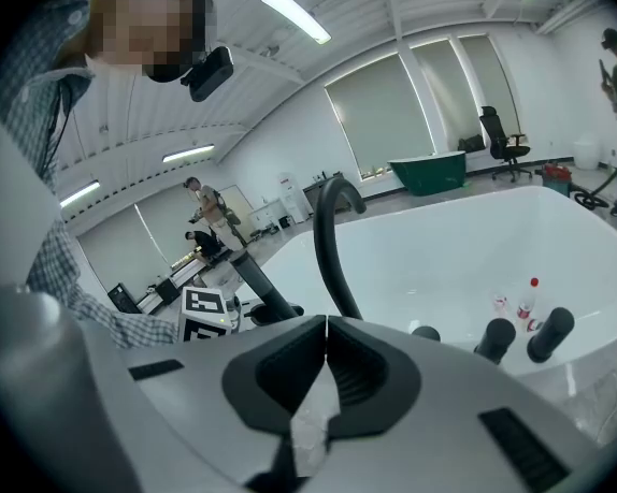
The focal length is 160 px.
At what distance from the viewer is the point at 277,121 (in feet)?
10.411

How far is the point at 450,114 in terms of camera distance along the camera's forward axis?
5.366 ft

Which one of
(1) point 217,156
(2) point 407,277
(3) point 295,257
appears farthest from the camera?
(1) point 217,156

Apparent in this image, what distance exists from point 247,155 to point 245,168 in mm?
408

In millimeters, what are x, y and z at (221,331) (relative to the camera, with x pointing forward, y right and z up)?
(177, -106, -104)

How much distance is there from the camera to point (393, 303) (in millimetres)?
793

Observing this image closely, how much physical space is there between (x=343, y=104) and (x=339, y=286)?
3.773 metres

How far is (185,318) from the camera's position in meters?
0.160

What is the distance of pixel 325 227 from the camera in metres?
0.163

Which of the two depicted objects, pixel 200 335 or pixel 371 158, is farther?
pixel 371 158

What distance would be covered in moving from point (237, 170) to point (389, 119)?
4.386m

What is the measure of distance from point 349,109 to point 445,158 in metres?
2.087

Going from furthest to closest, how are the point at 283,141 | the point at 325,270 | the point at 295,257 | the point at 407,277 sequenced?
the point at 283,141 > the point at 295,257 > the point at 407,277 > the point at 325,270

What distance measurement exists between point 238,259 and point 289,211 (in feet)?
13.264

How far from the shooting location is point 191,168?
401.7 centimetres

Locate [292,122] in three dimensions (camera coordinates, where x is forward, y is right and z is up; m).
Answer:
(3.060, -0.412, 2.774)

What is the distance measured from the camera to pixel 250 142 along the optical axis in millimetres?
3775

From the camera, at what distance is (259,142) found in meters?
3.670

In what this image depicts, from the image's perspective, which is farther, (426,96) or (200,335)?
(426,96)

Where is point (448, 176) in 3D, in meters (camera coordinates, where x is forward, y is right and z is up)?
(1.810, 2.153, 1.057)

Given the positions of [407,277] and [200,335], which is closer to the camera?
[200,335]

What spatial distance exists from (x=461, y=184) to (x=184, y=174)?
6.540m

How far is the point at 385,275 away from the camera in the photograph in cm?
86.7
